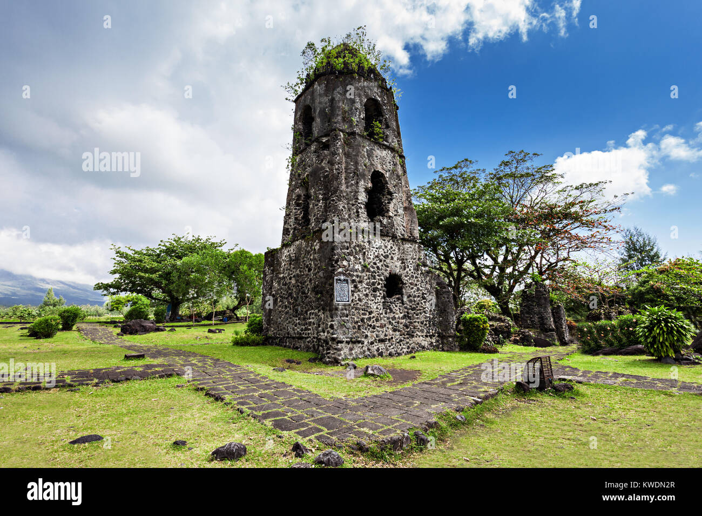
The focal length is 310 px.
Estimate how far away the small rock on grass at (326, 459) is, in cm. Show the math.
Edges: (313, 460), (343, 462)
Physical span ≈ 29.5 cm
Apparent span = √((343 - 313)² + (462 - 460)²) = 30 px
Distance from the camera = focal length × physical span / apparent span = 310 × 29.5 / 30 = 304.8 cm
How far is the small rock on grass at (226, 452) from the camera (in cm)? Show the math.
Edges: (211, 452), (246, 451)
Physical span ≈ 35.5 cm
Apparent span = √((246 - 211)² + (452 - 451)²) = 35 px
Distance from the camera = focal length × physical span / apparent span = 310 × 35.5 / 35 = 314.4 cm
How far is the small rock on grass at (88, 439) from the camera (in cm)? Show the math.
Edges: (68, 442), (101, 436)
Physical span ≈ 37.7 cm
Apparent span = √((101 - 68)² + (442 - 436)²) = 34 px
Distance from the camera = focal length × physical span / apparent span = 310 × 37.7 / 34 = 343.7 cm
